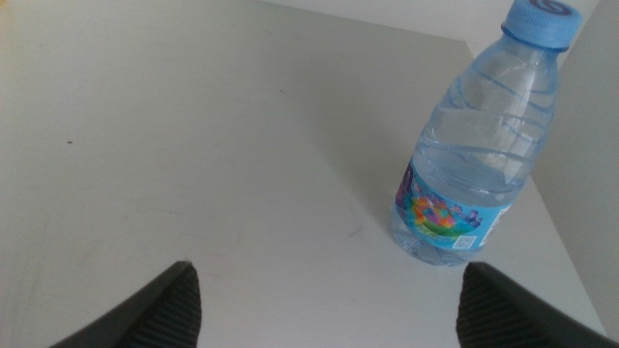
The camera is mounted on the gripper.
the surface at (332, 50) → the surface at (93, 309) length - 37.6 cm
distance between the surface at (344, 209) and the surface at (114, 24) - 32.0 cm
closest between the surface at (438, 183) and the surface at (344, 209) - the surface at (438, 183)
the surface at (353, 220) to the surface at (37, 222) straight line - 19.9 cm
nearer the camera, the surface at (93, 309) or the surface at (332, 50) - the surface at (93, 309)
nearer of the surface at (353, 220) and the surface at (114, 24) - the surface at (353, 220)
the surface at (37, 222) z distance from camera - 26.1 cm
